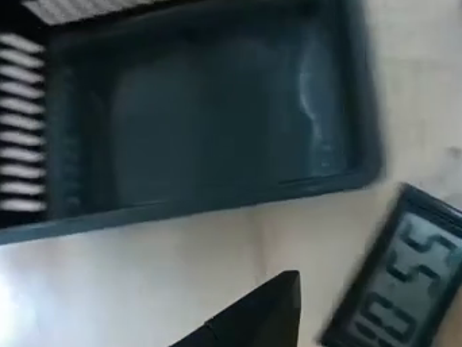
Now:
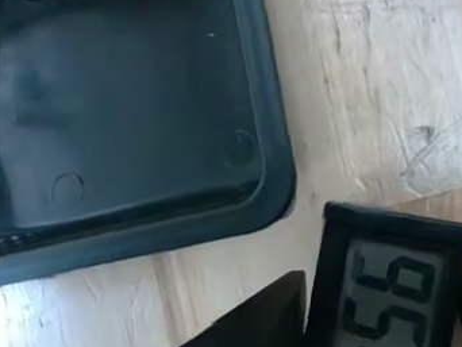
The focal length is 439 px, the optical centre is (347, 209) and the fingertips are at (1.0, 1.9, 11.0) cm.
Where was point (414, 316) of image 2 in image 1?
[434, 276]
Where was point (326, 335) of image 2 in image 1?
[370, 268]
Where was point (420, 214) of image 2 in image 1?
[454, 206]
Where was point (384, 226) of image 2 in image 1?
[432, 206]
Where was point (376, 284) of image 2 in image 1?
[415, 247]
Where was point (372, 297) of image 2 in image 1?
[410, 254]
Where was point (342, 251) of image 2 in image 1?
[397, 218]
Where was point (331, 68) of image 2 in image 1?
[390, 103]
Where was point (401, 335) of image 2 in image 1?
[421, 285]
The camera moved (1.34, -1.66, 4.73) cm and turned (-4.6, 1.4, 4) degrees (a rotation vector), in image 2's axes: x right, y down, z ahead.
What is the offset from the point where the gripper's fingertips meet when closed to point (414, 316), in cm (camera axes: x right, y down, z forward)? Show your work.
Same point in image 1: (434, 276)
Lens distortion: small
Without the rotation = (434, 276) rotated by (4.6, -1.4, -4) degrees = (425, 234)
Parallax in y = 234 - 316 = -82 px
Pixels from centre = 234 - 209 = 25 px
Depth = (focal length * move down - pixels from centre * move ahead) / parallax = (439 * (-1.66) - 25 * 4.73) / (-82) = (-728.74 - 118.25) / (-82) = -846.99 / (-82) = 10.3 cm
Right of the camera = (x - centre x) * depth / focal length = (414 - 347) * 10.3 / 439 = 1.6 cm
Down from the camera = (y - centre y) * depth / focal length = (316 - 209) * 10.3 / 439 = 2.5 cm
Offset = (right, down, depth) - fingertips = (1.6, 2.5, 10.3) - (1.0, 1.9, 11.0) = (0.6, 0.6, -0.7) cm
Between the fingers? yes
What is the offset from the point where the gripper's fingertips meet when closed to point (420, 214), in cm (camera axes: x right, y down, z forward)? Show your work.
Same point in image 1: (454, 206)
Lens distortion: small
Without the rotation = (454, 206) rotated by (4.6, -1.4, -4) degrees = (441, 164)
Parallax in y = 164 - 214 = -50 px
Pixels from centre = 164 - 209 = -45 px
Depth = (focal length * move down - pixels from centre * move ahead) / parallax = (439 * (-1.66) - (-45) * 4.73) / (-50) = (-728.74 - (-212.85)) / (-50) = -515.89 / (-50) = 10.3 cm
Right of the camera = (x - centre x) * depth / focal length = (420 - 347) * 10.3 / 439 = 1.7 cm
Down from the camera = (y - centre y) * depth / focal length = (214 - 209) * 10.3 / 439 = 0.1 cm
Offset = (right, down, depth) - fingertips = (1.7, 0.1, 10.3) - (1.0, 1.9, 11.0) = (0.7, -1.8, -0.7) cm
Between the fingers? no
